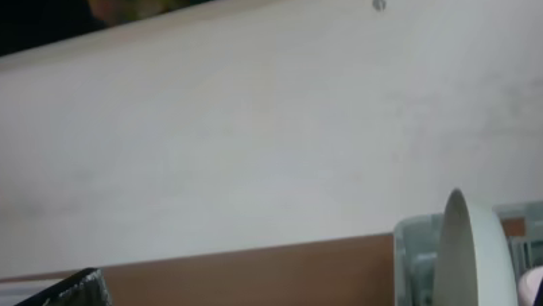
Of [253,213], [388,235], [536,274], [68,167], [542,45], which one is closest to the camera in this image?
[536,274]

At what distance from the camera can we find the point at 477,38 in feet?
1.795

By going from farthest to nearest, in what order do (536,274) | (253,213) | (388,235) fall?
(253,213), (388,235), (536,274)

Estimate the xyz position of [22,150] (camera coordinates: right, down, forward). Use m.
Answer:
(-0.420, -0.006, 0.785)

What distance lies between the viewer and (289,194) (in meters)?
0.684

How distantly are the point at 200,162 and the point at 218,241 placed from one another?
139mm

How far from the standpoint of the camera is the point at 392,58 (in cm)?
58.3

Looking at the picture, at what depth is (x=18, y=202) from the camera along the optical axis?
2.696 feet

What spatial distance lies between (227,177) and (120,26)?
28.2 cm

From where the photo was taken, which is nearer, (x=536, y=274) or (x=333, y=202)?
(x=536, y=274)

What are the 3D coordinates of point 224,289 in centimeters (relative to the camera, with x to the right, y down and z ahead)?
(-6.4, 19.0, 63.2)

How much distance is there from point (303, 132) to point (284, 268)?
0.199 meters

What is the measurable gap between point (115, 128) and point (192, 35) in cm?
20.4

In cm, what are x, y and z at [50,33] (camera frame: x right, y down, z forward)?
(-37.6, -20.7, 77.8)

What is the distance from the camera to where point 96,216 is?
0.788m

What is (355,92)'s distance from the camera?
0.610 meters

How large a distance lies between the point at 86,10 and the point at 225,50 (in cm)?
27.6

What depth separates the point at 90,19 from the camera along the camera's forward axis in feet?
2.456

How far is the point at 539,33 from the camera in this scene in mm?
526

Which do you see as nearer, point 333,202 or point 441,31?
point 441,31

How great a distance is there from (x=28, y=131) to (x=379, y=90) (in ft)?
1.909

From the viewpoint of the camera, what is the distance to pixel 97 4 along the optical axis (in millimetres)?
738
